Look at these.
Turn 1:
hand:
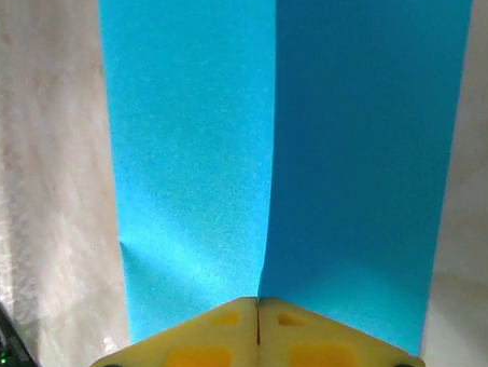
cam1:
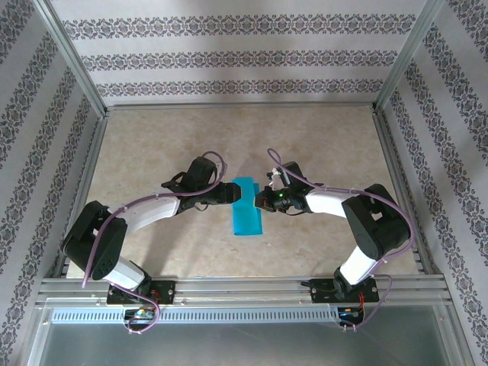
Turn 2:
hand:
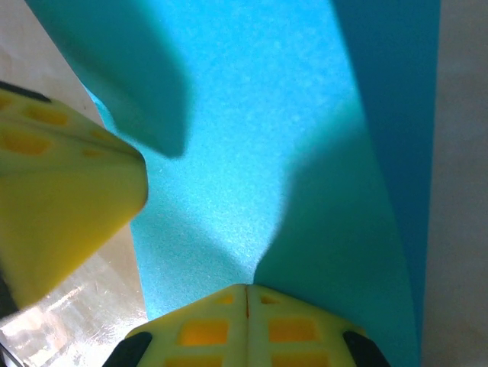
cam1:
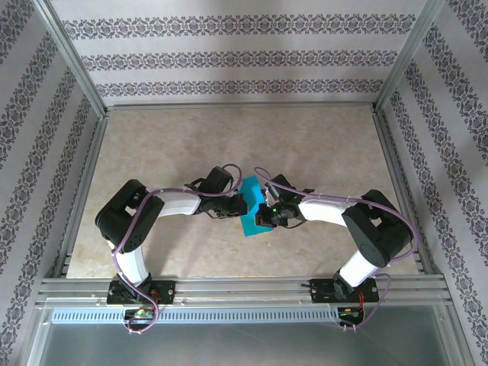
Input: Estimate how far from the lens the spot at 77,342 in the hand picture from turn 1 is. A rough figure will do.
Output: The estimated depth of the spot at 77,342 in the hand picture from turn 1 from the camera is 30 cm.
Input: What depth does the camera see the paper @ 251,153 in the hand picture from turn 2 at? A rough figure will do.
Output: The paper @ 251,153 in the hand picture from turn 2 is at a depth of 8 cm.
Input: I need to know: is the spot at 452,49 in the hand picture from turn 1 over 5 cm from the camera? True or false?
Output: true
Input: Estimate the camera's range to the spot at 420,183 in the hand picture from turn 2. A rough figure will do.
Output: The z-distance from the camera to the spot at 420,183 in the hand picture from turn 2 is 6 cm.
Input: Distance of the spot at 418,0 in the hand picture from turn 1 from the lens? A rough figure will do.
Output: Seen from the camera, the spot at 418,0 in the hand picture from turn 1 lies at a depth of 8 cm.
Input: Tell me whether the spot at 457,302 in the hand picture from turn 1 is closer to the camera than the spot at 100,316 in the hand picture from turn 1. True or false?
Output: true
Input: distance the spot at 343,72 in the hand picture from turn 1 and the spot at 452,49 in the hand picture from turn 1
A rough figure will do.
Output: Between the spot at 343,72 in the hand picture from turn 1 and the spot at 452,49 in the hand picture from turn 1, the distance is 2 cm.
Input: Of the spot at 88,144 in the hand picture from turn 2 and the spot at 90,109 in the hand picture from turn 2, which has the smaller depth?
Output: Of the spot at 88,144 in the hand picture from turn 2 and the spot at 90,109 in the hand picture from turn 2, the one in front from the camera's view is the spot at 88,144 in the hand picture from turn 2.
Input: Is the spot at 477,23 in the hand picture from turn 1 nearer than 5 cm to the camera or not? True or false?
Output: false
